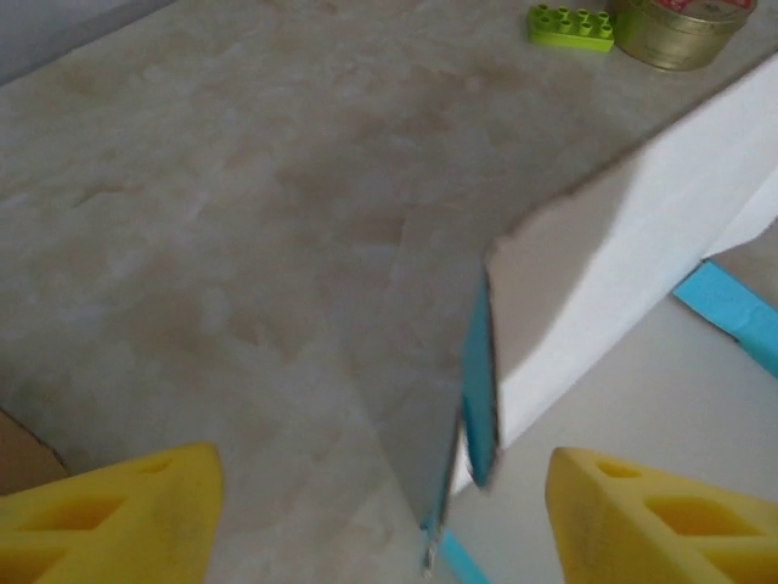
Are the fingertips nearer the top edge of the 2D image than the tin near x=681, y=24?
No.

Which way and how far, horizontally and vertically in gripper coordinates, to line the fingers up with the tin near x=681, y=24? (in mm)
To center the tin near x=681, y=24 on the tool axis, the gripper moves 214 mm to the right and 98 mm up.

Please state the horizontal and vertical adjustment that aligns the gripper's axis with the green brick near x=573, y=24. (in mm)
Shift 146 mm to the right and 100 mm up.

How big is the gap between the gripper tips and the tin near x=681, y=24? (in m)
roughly 0.402 m

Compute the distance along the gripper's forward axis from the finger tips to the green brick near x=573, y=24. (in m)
About 0.355 m, forward only.

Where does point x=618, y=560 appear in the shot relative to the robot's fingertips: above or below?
In the shot, point x=618, y=560 is below the robot's fingertips.

